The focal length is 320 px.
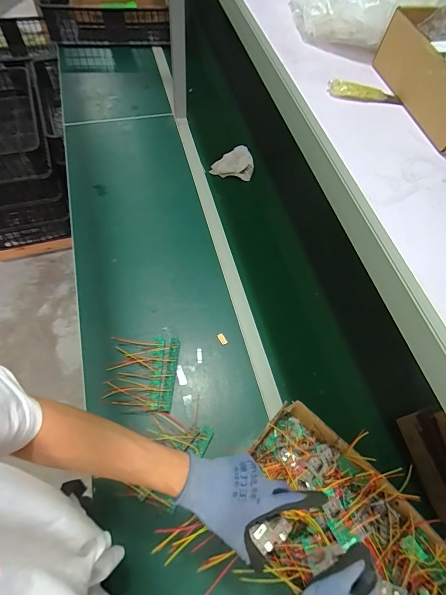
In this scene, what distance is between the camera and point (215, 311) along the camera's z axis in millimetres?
867

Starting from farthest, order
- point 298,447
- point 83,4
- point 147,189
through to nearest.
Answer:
1. point 83,4
2. point 147,189
3. point 298,447

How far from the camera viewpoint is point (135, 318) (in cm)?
84.6

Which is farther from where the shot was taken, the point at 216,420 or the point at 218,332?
the point at 218,332

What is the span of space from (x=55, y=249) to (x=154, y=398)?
1369 millimetres

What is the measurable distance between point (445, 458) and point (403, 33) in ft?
2.361

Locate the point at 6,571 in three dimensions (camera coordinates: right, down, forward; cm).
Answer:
(-17.7, 22.5, 26.4)

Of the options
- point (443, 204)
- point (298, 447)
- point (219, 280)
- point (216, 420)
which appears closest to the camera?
point (443, 204)

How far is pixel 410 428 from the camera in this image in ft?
2.279

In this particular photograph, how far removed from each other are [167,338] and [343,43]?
66.8 centimetres

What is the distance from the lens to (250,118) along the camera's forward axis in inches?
46.04

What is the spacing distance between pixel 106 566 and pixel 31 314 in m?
1.466

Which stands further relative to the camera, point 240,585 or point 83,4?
point 83,4

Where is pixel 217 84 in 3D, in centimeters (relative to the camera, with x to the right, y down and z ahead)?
(-2.2, -85.1, 128.2)

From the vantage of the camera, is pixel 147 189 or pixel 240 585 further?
pixel 147 189

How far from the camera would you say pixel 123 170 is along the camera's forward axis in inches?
42.40

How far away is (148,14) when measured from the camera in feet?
5.044

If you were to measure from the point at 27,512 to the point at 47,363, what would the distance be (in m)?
1.337

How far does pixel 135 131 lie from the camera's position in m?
1.195

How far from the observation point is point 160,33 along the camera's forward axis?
1.540 meters

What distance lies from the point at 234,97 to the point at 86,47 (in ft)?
2.556

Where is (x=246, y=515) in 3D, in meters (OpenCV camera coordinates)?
(0.028, 0.263, 0.389)

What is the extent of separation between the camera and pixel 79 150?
1.137 metres
